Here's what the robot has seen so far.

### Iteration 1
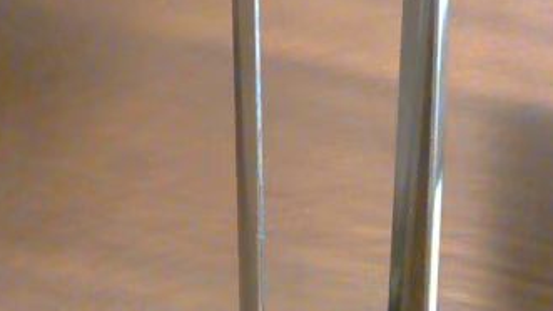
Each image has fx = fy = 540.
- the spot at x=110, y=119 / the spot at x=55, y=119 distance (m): 0.03

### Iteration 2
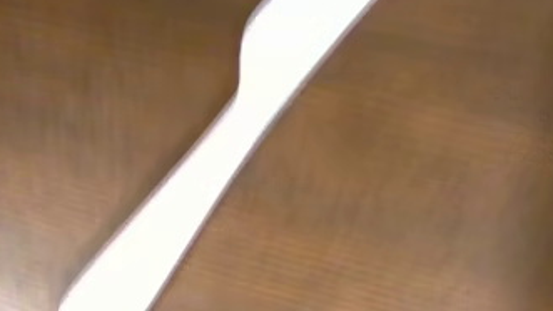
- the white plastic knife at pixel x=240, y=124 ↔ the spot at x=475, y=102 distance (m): 0.07

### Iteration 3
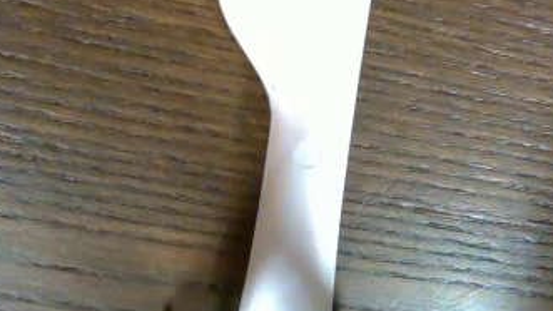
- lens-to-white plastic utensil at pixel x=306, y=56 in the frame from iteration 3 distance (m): 0.08
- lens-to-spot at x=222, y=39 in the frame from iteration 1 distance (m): 0.27

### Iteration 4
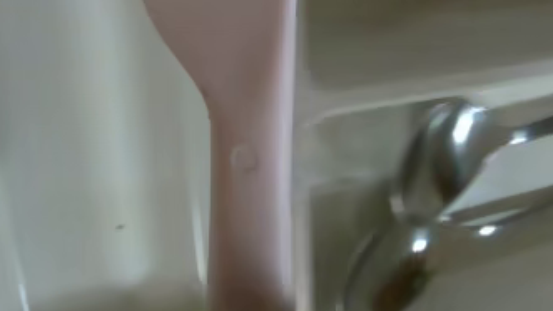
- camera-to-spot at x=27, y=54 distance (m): 0.14
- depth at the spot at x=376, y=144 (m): 0.19
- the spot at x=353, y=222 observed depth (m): 0.19

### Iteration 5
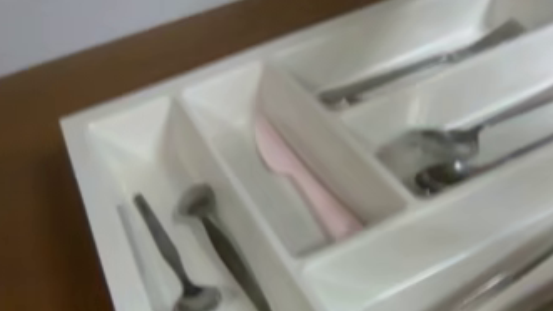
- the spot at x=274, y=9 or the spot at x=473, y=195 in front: spot at x=473, y=195

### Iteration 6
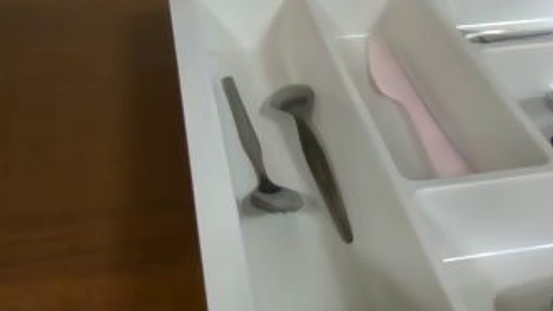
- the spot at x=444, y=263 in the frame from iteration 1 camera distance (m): 0.24
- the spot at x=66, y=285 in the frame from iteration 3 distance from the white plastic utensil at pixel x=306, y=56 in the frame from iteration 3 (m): 0.06
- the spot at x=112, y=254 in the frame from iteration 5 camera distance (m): 0.31
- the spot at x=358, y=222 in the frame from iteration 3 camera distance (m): 0.09
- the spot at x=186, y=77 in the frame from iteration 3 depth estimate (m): 0.08
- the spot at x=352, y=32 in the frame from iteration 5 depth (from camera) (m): 0.48
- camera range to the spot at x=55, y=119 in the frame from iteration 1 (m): 0.25
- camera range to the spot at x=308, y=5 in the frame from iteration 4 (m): 0.16
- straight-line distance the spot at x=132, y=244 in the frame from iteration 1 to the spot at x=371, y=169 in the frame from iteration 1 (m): 0.11
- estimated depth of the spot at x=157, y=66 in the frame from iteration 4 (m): 0.16
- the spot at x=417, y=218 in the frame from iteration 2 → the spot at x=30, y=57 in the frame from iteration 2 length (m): 0.13
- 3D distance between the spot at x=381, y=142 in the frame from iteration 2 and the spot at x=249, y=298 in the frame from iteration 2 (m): 0.06
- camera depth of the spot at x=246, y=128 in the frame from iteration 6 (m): 0.34
